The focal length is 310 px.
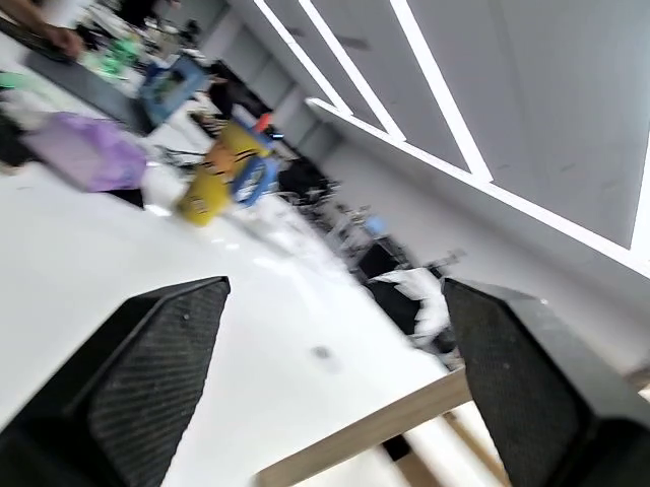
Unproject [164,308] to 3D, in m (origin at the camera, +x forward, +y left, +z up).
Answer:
(0.064, 0.035, -0.009)

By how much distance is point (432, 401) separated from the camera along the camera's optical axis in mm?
190

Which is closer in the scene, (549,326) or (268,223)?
(549,326)

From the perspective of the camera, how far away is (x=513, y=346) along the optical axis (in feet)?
0.202

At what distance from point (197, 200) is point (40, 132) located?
0.218 metres

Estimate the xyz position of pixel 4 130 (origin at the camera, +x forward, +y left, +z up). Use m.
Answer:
(0.366, 0.398, 0.165)

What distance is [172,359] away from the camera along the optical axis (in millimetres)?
68

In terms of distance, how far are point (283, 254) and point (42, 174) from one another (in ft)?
1.699

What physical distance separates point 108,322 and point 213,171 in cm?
52.8

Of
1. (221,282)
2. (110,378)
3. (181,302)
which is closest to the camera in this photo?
(110,378)

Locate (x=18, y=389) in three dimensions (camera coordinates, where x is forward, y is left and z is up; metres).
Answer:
(0.186, 0.192, -0.076)

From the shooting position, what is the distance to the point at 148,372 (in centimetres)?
6.0

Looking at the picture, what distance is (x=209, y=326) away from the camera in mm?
87

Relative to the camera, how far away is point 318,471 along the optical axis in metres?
0.218

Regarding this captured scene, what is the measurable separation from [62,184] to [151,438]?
46.8 centimetres

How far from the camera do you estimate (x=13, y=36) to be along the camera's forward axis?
2.103 ft

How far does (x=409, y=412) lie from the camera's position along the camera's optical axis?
19.5 centimetres

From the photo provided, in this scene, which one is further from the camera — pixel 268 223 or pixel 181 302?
pixel 268 223

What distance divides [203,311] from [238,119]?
0.518 metres

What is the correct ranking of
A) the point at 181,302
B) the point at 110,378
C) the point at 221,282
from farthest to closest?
the point at 221,282 → the point at 181,302 → the point at 110,378

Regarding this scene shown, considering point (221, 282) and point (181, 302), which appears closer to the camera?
point (181, 302)

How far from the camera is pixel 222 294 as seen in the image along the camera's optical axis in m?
0.095

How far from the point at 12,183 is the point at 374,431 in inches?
17.21
